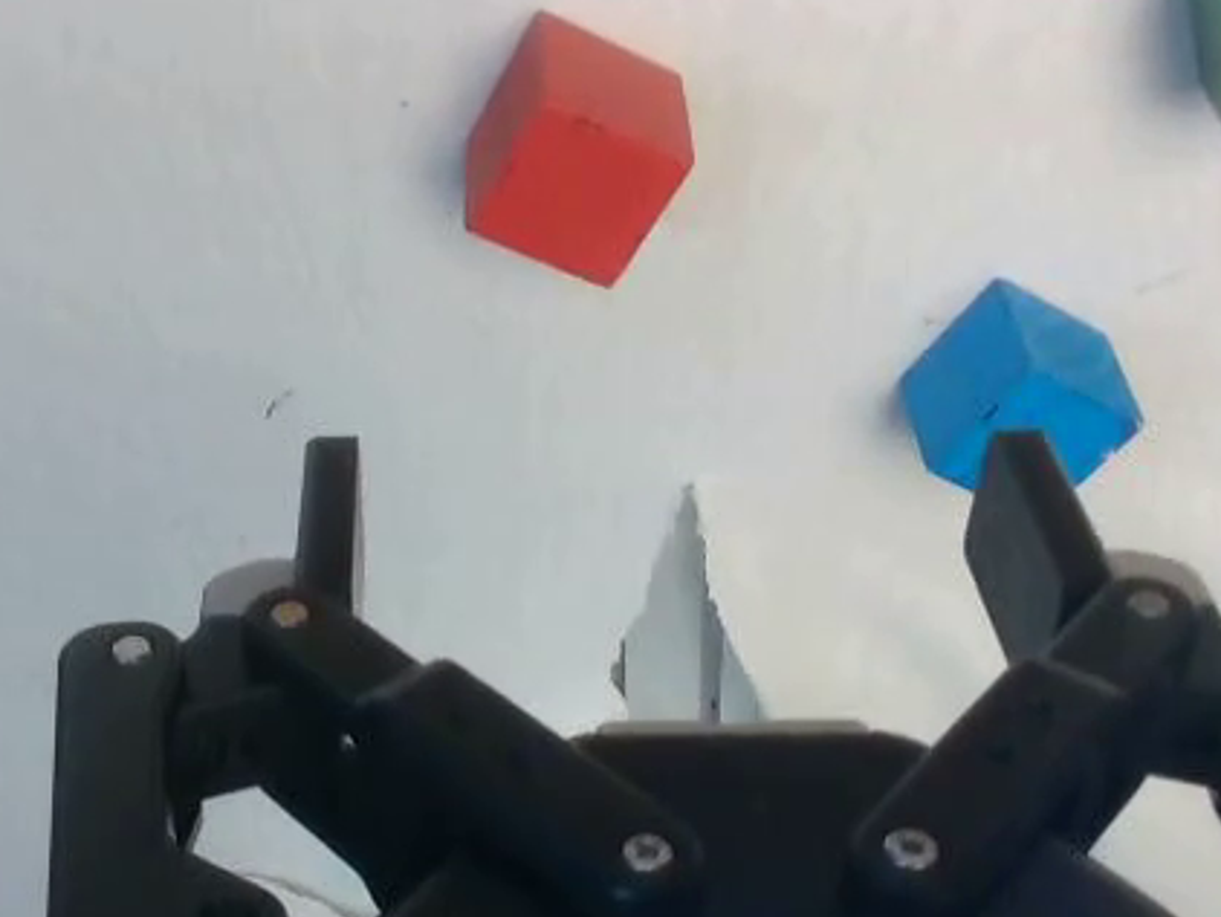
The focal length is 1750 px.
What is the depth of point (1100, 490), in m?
0.656
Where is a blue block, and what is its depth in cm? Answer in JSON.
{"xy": [1019, 380], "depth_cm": 55.9}
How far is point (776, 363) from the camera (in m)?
0.614
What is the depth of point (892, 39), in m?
0.525
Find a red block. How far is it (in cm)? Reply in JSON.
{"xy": [580, 143], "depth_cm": 49.5}
